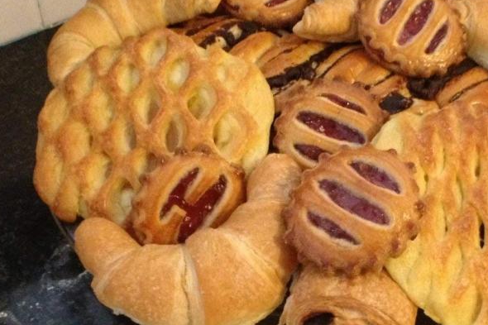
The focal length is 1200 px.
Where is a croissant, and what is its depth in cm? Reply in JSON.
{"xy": [200, 265], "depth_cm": 62.8}
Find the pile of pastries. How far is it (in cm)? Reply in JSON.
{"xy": [315, 151], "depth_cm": 68.7}
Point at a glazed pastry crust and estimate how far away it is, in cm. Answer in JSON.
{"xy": [485, 225], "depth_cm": 65.0}
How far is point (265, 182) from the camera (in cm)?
66.2
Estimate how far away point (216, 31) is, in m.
0.746
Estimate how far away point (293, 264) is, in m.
0.648
